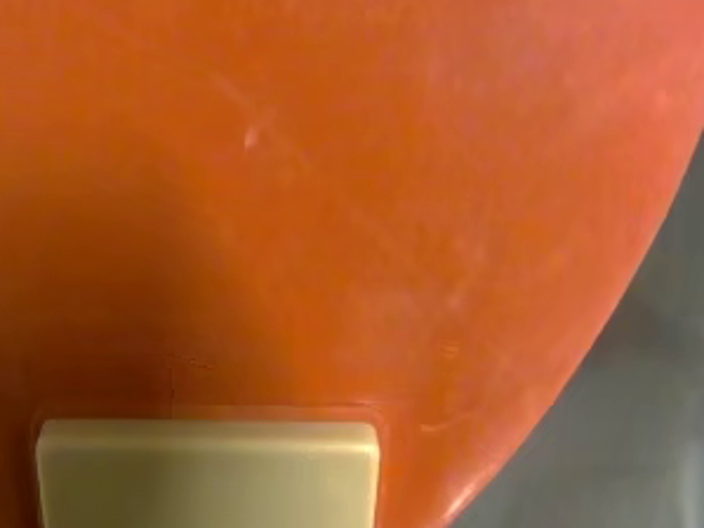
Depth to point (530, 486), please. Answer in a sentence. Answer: It's 0.169m away.
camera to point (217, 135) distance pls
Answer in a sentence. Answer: The depth is 0.070m.
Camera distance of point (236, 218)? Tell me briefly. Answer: Around 0.072m.
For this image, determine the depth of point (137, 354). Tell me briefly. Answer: About 0.073m.
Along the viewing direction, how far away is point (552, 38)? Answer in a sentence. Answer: I'd estimate 0.073m.
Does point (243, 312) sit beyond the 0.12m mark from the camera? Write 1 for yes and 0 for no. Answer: 0
